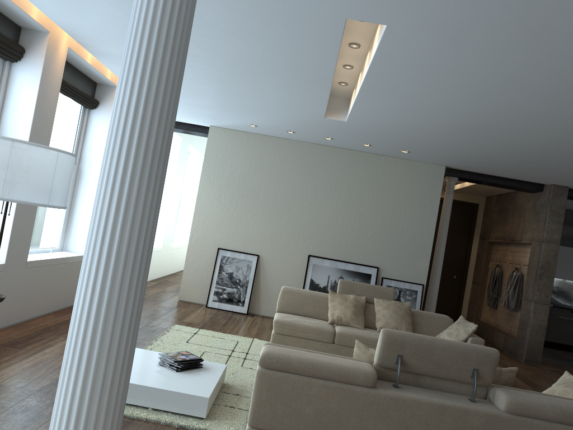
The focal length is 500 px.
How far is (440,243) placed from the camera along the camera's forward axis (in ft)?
28.4

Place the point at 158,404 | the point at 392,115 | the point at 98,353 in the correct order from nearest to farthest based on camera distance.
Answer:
the point at 98,353 < the point at 158,404 < the point at 392,115

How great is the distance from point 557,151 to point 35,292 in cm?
634

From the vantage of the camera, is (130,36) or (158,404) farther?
(158,404)

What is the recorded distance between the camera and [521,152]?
6.43 meters

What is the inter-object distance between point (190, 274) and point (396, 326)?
3613mm

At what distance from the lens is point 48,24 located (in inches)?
192

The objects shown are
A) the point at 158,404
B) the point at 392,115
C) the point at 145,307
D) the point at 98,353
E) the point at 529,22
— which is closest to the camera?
the point at 98,353

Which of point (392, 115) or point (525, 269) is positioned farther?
point (525, 269)

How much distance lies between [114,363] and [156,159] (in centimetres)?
53

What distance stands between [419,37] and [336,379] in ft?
7.96

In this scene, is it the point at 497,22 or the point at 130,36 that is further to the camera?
the point at 497,22

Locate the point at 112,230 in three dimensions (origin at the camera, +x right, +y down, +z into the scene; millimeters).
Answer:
(-436, 40, 1241)

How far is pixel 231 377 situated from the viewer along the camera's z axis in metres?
4.67

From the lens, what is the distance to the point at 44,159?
3006 mm

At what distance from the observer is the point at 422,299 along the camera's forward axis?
8216 mm

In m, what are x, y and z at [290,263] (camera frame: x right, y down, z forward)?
(0.06, 0.81, 8.29)

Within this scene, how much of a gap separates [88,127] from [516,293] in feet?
24.8

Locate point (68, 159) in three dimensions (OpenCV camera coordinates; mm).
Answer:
(-1399, -354, 3184)

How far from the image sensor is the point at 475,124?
5.49 m

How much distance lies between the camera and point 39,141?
5079mm

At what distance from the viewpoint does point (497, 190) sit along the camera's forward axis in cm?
991

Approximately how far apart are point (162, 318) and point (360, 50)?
170 inches
